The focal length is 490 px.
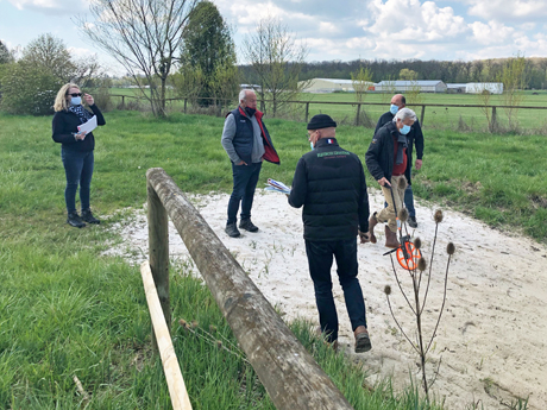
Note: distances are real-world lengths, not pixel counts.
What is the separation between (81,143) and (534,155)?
10.4m

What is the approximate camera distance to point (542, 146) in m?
13.0

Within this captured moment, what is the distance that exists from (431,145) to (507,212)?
5.89 meters

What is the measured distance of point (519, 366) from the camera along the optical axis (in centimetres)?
385

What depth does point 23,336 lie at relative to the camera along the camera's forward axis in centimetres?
314

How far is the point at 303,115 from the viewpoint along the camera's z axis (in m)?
23.0

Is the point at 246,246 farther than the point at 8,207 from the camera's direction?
No

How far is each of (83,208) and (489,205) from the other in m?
6.59

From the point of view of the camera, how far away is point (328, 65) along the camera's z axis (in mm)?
49144

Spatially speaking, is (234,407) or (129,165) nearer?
(234,407)

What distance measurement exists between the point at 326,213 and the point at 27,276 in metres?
2.64

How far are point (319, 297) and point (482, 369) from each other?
141 centimetres

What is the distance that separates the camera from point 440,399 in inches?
132

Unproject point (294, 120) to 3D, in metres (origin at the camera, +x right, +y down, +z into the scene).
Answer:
(0.91, -3.66, 21.36)

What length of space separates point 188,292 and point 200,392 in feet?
5.28

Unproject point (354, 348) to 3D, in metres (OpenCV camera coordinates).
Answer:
(0.65, 1.15, 3.91)

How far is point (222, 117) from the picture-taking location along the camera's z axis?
23075mm

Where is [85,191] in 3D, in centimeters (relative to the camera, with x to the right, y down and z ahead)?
(-268, -19, 730)

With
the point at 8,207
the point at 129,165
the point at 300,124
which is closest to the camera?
the point at 8,207

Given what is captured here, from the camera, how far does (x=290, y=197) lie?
3961 mm

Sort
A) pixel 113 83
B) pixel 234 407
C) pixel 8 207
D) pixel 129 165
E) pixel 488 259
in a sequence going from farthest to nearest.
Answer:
pixel 113 83 → pixel 129 165 → pixel 8 207 → pixel 488 259 → pixel 234 407

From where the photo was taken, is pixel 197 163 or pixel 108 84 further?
pixel 108 84

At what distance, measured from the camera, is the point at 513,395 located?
3481mm
